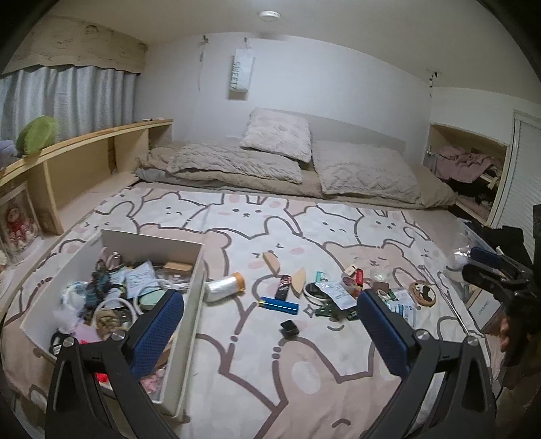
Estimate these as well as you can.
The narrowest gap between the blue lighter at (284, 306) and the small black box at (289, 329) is 1.7 inches.
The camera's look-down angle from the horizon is 27 degrees.
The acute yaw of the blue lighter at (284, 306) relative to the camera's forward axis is 81 degrees.
